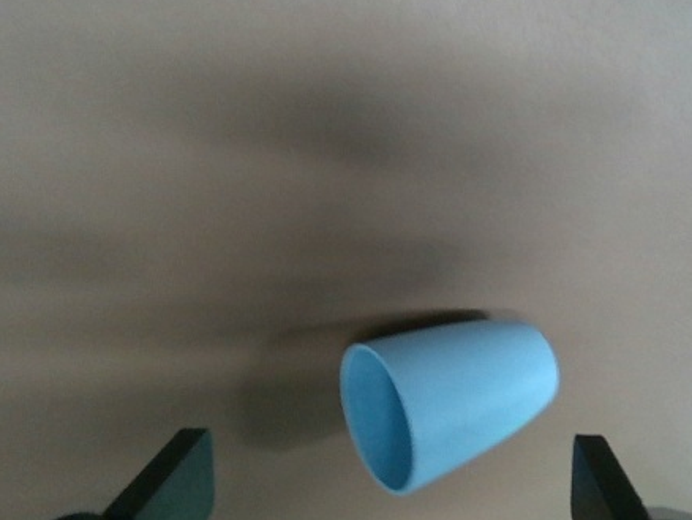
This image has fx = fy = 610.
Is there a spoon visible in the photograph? No, there is no spoon visible in the photograph.
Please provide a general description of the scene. A light blue cup lies on its side on a plain, greyish-brown surface, with its open end facing left. Two dark gripper fingers extend into view from the bottom edge of the photograph. Soft shadows fall across the otherwise bare surface.
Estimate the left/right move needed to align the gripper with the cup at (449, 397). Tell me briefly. 1.9 centimeters to the right or so.
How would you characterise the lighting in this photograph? The lighting is dim and uneven, with soft shadows spread across the surface.
